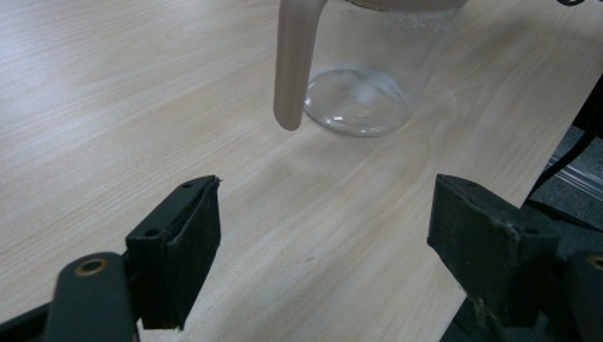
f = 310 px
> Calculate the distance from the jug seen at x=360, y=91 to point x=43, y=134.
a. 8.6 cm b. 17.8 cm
b
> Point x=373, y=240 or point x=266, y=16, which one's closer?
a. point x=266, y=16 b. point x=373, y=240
b
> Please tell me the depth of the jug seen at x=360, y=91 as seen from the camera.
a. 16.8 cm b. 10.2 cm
a
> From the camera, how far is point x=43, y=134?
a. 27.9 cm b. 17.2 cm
b
